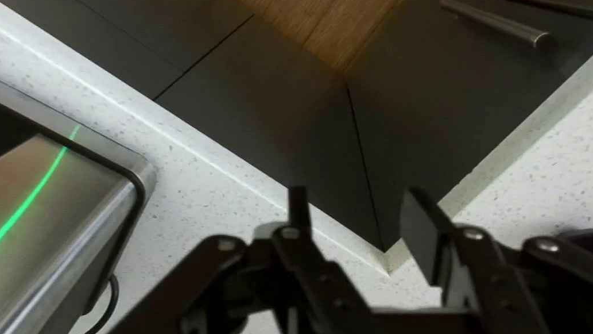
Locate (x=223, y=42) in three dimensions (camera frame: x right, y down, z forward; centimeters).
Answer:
(-13.1, -22.1, 74.3)

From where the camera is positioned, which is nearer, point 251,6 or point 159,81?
point 159,81

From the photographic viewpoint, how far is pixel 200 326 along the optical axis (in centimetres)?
9.5

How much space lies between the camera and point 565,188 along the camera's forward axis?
371mm

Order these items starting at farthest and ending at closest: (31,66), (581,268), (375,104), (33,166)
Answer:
(375,104)
(31,66)
(33,166)
(581,268)

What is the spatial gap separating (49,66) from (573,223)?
0.462m

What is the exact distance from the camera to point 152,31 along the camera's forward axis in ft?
1.855

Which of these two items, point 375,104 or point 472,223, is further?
point 375,104

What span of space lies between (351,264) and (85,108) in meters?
0.266

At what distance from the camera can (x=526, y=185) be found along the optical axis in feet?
1.218

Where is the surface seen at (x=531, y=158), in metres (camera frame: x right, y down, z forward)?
(0.195, -0.007, 0.361)

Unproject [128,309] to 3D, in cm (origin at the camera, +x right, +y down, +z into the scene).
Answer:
(-17.3, 14.7, 42.5)

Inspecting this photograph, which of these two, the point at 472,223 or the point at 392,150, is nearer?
the point at 472,223

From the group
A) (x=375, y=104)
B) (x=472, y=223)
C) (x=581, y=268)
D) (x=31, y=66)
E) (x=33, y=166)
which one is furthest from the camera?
(x=375, y=104)

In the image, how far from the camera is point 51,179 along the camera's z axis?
0.279 metres

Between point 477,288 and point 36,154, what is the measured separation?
298 mm

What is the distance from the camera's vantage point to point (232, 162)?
0.372 metres

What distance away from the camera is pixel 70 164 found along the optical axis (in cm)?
30.0

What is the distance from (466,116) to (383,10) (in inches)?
34.37

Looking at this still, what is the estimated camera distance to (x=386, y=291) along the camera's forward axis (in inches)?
15.80

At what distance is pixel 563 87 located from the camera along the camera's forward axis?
1.196 feet

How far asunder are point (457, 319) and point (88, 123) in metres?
0.327

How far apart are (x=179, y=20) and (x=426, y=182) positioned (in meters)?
0.474
